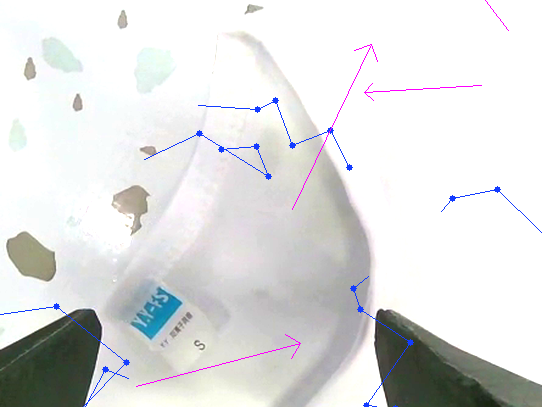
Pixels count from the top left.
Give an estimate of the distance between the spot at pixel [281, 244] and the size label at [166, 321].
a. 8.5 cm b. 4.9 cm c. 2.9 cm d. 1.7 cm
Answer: b.
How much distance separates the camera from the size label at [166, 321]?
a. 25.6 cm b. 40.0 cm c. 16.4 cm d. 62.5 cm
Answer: c.
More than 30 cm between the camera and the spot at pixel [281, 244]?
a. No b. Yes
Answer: a.
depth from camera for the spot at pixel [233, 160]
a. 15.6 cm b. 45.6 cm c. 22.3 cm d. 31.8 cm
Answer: a.
